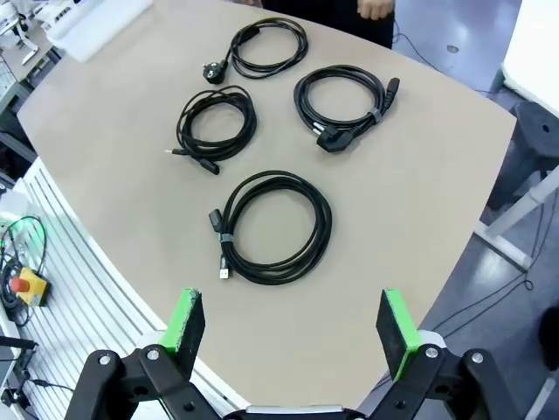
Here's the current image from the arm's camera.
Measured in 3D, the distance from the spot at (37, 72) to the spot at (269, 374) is 3601 millimetres.
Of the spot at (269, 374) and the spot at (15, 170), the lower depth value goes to the spot at (269, 374).
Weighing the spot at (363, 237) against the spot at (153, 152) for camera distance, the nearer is the spot at (363, 237).
